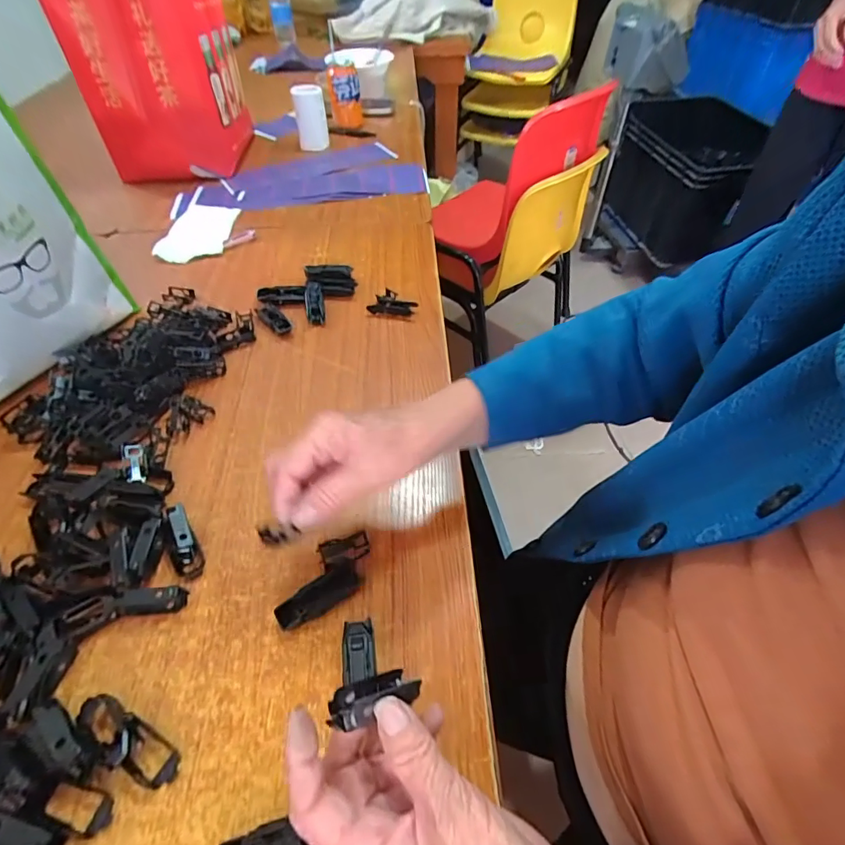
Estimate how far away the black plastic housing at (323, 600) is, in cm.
35.3
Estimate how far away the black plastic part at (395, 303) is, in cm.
60.0
